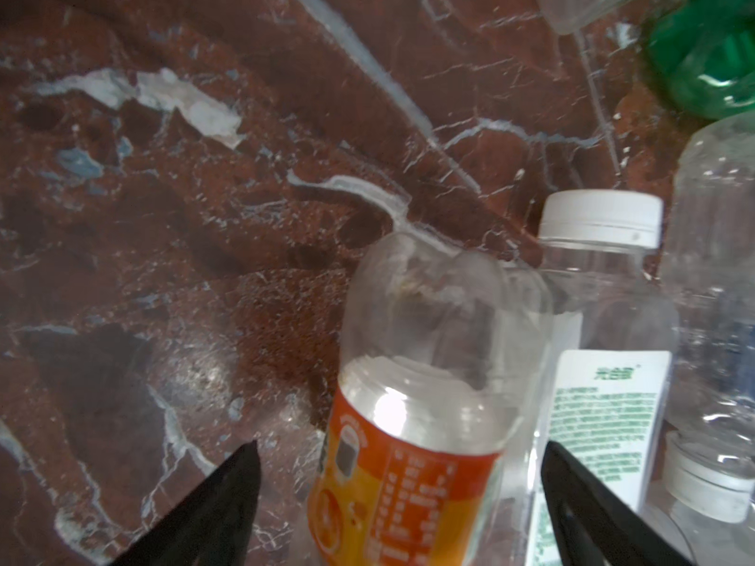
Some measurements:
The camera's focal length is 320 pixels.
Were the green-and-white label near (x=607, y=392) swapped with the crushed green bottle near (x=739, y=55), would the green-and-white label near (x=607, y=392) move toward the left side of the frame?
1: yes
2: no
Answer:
2
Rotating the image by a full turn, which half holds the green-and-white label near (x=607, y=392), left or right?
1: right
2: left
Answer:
1
